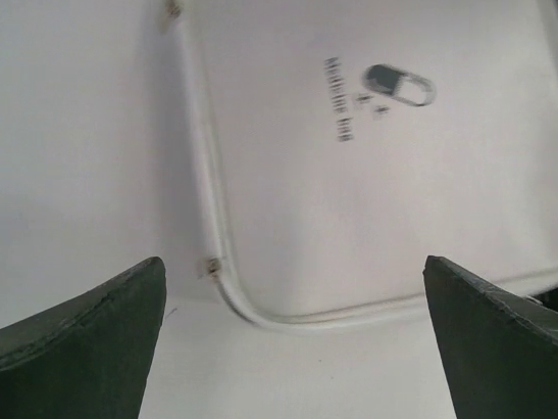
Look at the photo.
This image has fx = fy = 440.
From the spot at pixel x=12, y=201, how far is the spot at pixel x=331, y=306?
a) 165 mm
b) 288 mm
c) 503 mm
b
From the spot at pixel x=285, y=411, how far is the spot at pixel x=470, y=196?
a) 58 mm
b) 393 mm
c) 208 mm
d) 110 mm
c
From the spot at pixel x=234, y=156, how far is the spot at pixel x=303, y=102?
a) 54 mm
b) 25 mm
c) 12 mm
a
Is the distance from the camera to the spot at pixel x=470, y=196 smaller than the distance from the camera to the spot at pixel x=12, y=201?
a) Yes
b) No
a
